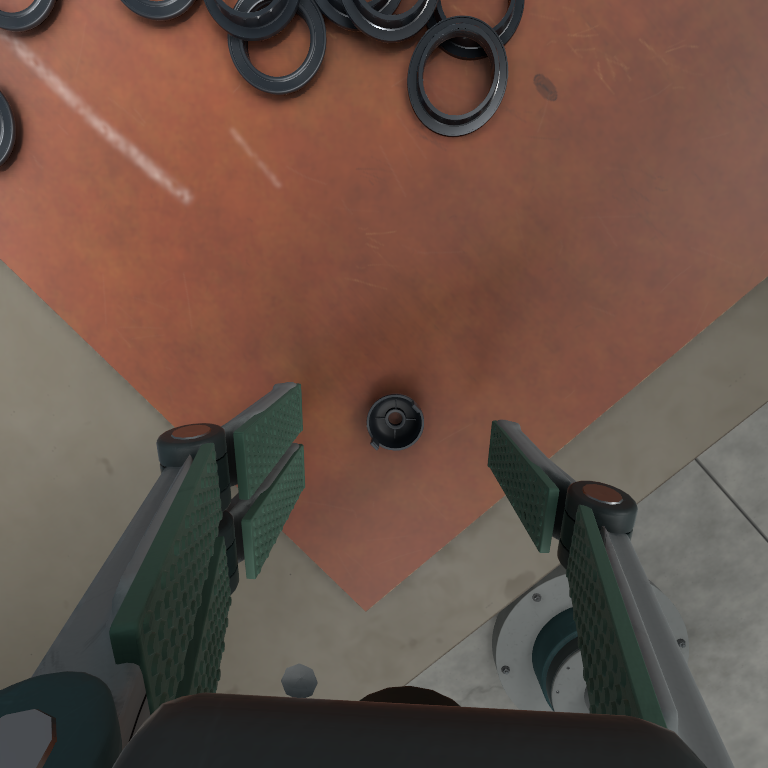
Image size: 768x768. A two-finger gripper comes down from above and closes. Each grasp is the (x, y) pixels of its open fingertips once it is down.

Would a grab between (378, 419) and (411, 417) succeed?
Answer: No

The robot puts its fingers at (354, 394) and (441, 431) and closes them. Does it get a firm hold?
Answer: Yes

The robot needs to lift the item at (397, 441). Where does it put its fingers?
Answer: [[350, 417], [439, 419]]

